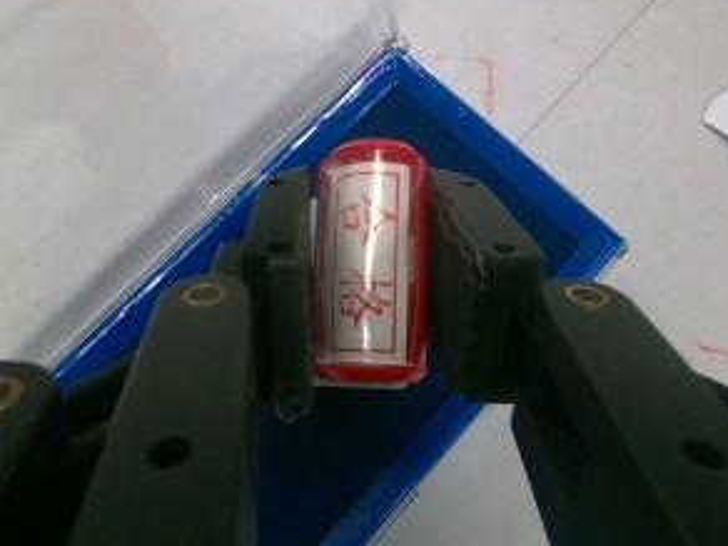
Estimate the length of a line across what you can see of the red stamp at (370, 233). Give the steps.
Actual size ~ 4.6 cm
Edges: (370, 140), (370, 385)
Size in pixels = 385 - 140 = 245 px
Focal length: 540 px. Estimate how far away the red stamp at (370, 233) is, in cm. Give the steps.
Depth = focal length * actual size / size in pixels = 540 * 4.6 / 245 = 10.1 cm
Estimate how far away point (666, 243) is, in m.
0.159
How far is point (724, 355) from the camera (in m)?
0.153
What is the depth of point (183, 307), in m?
0.077
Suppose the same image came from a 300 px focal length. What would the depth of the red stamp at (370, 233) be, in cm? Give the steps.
Depth = focal length * actual size / size in pixels = 300 * 4.6 / 245 = 5.6 cm
